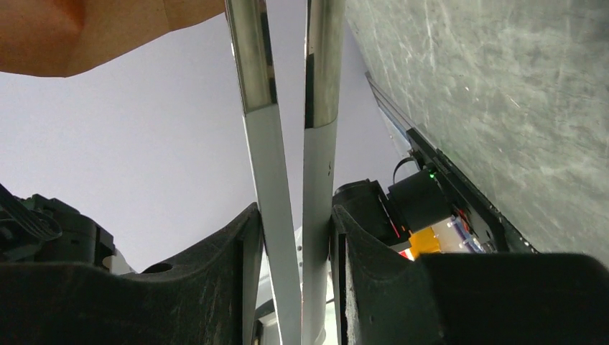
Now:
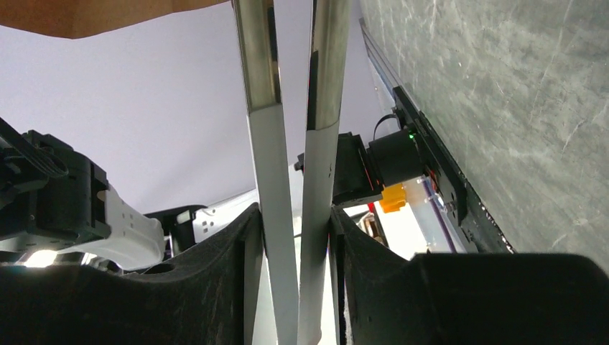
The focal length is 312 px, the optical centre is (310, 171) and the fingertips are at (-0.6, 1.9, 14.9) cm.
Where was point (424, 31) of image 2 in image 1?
[426, 66]
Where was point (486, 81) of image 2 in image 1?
[498, 98]
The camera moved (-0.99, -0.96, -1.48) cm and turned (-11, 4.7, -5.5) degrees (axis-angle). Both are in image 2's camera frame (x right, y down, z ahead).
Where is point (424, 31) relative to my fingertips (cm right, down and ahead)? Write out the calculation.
In image 1: (426, 66)
Lens distortion: small
With the camera's turn undone = (426, 66) rotated by (11, -4.7, 5.5) degrees = (419, 10)
Parallax in y = 10 - 31 = -21 px
Pixels from centre = 10 - 171 = -161 px
Depth = (focal length * move down - pixels from centre * move ahead) / parallax = (312 * (-0.96) - (-161) * (-1.48)) / (-21) = (-299.52 - 238.28) / (-21) = -537.8 / (-21) = 25.6 cm
Right of the camera = (x - centre x) * depth / focal length = (424 - 310) * 25.6 / 312 = 9.4 cm
Down from the camera = (y - centre y) * depth / focal length = (31 - 171) * 25.6 / 312 = -11.5 cm
Offset = (right, down, depth) - fingertips = (9.4, -11.5, 25.6) - (-0.6, 1.9, 14.9) = (10.0, -13.4, 10.7) cm
Between the fingers? no
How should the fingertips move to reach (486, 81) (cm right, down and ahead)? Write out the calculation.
In image 1: (498, 98)
Lens distortion: small
With the camera's turn undone = (498, 98) rotated by (11, -4.7, 5.5) degrees = (483, 54)
Parallax in y = 54 - 81 = -27 px
Pixels from centre = 54 - 171 = -117 px
Depth = (focal length * move down - pixels from centre * move ahead) / parallax = (312 * (-0.96) - (-117) * (-1.48)) / (-27) = (-299.52 - 173.16) / (-27) = -472.68 / (-27) = 17.5 cm
Right of the camera = (x - centre x) * depth / focal length = (486 - 310) * 17.5 / 312 = 9.9 cm
Down from the camera = (y - centre y) * depth / focal length = (81 - 171) * 17.5 / 312 = -5.0 cm
Offset = (right, down, depth) - fingertips = (9.9, -5.0, 17.5) - (-0.6, 1.9, 14.9) = (10.5, -6.9, 2.6) cm
Between the fingers? no
